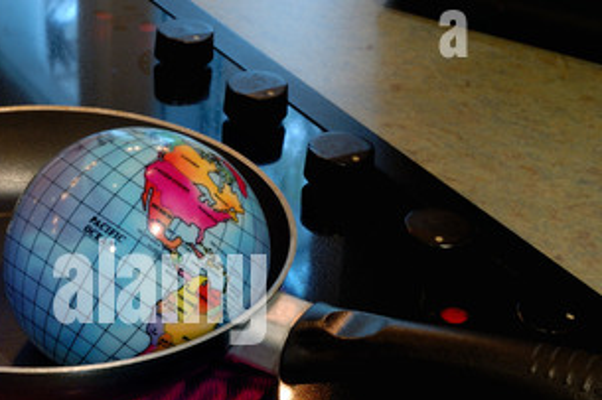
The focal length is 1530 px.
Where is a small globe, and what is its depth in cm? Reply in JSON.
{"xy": [133, 247], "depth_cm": 59.6}
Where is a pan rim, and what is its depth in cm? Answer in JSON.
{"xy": [28, 369], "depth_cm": 56.6}
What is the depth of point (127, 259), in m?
0.59
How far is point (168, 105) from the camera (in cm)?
86.4
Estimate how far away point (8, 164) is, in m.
0.76
